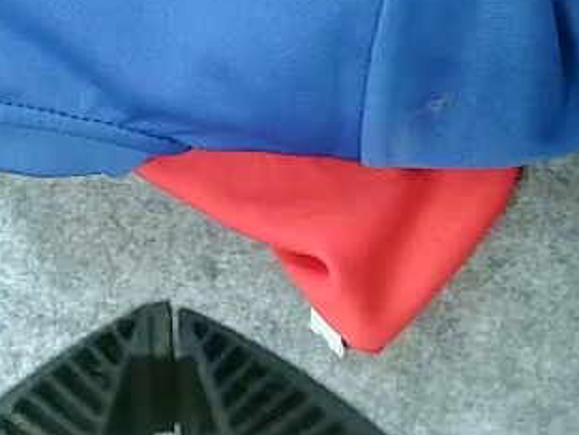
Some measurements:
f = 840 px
Seen from the camera, the spot at pixel (504, 323) lies at a depth of 26 cm.
The camera sees the spot at pixel (6, 257) at a depth of 30 cm.
The spot at pixel (47, 220) sits 29 cm from the camera.
Seen from the camera, the spot at pixel (542, 10) lies at a depth of 20 cm.
Taking depth into account, the spot at pixel (51, 66) and the spot at pixel (293, 147) are 7 cm apart.
The straight-line distance between the spot at pixel (504, 323) and the spot at pixel (150, 45) is 13 cm.
